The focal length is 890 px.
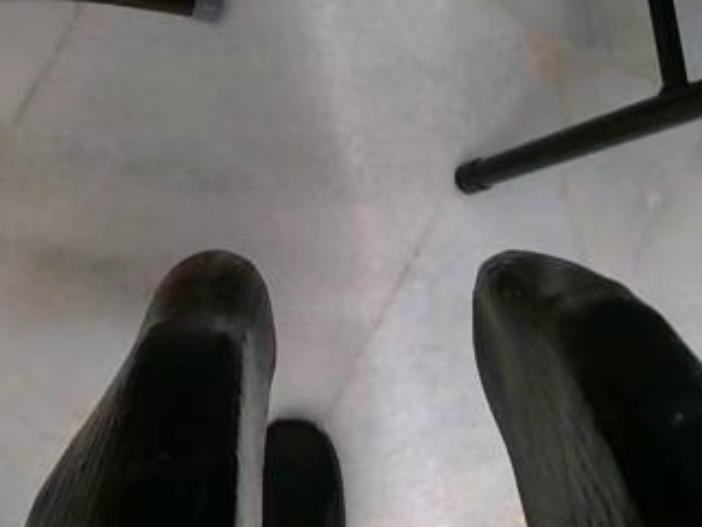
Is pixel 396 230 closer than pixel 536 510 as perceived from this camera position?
No

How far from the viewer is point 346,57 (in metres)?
0.69

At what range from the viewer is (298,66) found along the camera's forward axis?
2.244ft

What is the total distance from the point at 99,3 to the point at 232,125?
0.13m

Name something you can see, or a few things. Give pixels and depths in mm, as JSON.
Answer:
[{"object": "floor", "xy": [239, 106], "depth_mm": 681}]

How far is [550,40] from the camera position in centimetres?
68.9

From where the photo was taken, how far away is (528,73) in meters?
0.69

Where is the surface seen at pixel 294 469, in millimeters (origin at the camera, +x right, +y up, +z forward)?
(-41, -146, 635)

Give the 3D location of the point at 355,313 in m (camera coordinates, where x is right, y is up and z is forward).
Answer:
(0.002, -0.038, 0.671)

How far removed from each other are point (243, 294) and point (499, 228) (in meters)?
0.60

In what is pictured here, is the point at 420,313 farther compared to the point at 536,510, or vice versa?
the point at 420,313

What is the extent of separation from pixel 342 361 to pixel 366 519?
116 mm

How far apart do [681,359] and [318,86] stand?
2.061ft

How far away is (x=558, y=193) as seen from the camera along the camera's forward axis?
68.1 cm

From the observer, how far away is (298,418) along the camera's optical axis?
0.67 m

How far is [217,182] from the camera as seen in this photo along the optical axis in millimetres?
676

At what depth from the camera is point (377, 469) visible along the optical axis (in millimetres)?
663
